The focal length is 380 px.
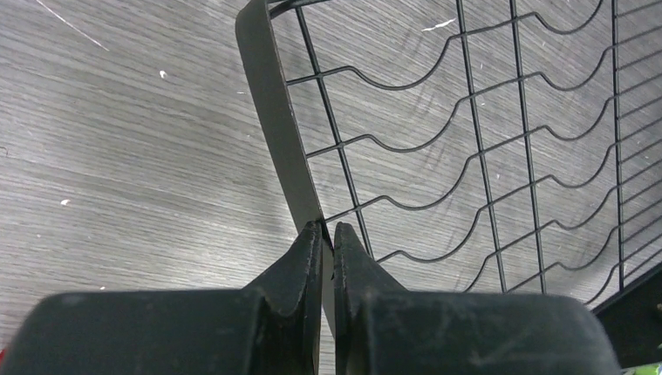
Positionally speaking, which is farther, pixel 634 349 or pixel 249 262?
pixel 634 349

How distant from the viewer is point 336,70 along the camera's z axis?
20.4 centimetres

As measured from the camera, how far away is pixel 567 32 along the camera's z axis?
263mm

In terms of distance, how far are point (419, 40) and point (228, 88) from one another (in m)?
0.115

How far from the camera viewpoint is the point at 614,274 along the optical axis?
1.147 ft

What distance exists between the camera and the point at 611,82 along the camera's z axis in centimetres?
29.2

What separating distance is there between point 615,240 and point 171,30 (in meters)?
0.392

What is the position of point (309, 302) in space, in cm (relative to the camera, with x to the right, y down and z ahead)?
(-0.4, 2.3, 7.6)

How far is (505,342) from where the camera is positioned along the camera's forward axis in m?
0.031

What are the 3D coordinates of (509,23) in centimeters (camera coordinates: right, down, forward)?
(11.6, -10.7, 24.2)

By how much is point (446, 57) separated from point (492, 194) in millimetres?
104

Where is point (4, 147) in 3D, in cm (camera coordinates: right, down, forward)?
(-13.7, -1.7, 15.6)

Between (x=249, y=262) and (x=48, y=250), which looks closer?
(x=48, y=250)

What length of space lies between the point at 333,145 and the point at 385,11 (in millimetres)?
79

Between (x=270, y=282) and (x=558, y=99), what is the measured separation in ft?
0.903

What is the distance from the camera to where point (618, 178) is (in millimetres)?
321

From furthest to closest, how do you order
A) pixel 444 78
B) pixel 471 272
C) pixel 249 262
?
1. pixel 471 272
2. pixel 444 78
3. pixel 249 262

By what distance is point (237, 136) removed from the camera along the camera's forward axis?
0.192 metres

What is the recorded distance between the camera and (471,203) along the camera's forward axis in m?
0.263

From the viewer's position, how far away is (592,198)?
0.314 meters

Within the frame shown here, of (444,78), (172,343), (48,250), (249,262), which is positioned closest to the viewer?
(172,343)

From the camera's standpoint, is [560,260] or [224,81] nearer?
[224,81]

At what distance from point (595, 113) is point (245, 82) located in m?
0.272
